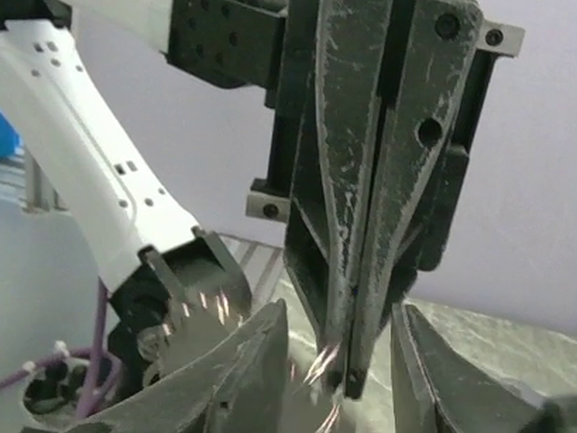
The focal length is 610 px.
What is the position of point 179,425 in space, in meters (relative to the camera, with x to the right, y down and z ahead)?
(-0.013, 0.026, 0.077)

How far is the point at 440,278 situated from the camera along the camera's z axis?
0.720 metres

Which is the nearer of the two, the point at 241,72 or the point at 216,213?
the point at 241,72

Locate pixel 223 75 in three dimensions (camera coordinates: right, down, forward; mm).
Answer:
(-32, -73, 326)

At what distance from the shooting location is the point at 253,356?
0.115 m

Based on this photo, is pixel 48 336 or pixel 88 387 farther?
pixel 48 336

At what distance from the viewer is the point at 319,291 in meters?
0.209

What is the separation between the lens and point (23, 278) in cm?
63.1

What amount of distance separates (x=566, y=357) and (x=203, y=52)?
53.8 centimetres

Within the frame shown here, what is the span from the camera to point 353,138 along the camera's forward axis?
0.184 m

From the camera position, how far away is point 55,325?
0.575 m

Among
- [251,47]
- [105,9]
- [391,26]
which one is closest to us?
[391,26]

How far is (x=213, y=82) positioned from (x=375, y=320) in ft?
0.667

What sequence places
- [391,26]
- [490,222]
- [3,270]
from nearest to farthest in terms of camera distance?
1. [391,26]
2. [3,270]
3. [490,222]

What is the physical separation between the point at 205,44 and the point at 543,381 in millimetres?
491

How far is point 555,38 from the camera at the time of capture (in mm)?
593

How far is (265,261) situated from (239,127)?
15.8cm

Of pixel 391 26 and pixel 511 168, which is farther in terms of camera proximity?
pixel 511 168

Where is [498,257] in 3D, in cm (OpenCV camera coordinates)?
(24.9, 4.8, 69.9)

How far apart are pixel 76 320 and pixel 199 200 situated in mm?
224

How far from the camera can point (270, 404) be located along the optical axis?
0.441ft

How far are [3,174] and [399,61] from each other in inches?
29.31

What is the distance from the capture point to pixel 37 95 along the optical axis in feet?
1.428
